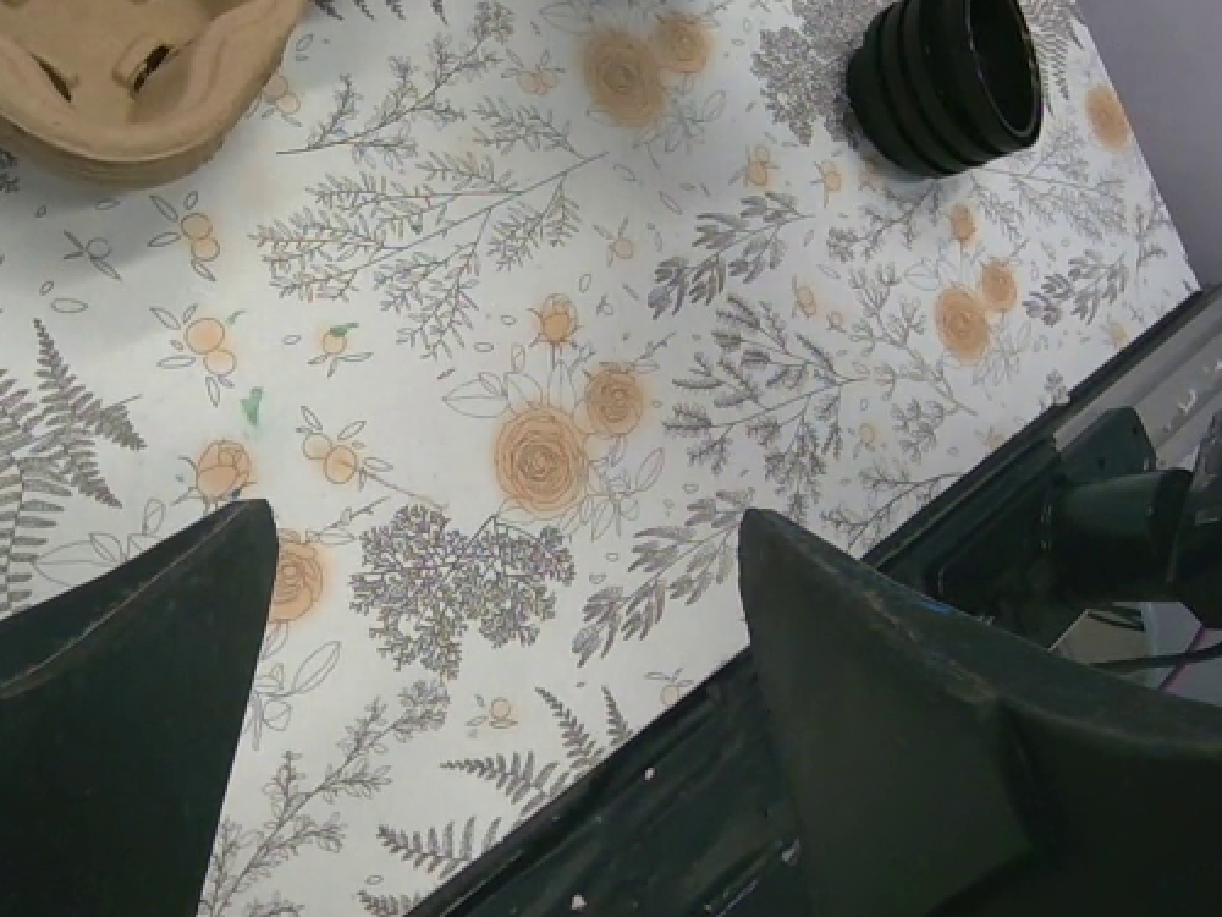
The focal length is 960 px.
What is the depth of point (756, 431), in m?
0.412
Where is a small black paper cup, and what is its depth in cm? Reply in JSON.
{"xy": [947, 69], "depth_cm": 42.4}
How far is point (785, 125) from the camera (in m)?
0.453
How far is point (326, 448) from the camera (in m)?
0.323
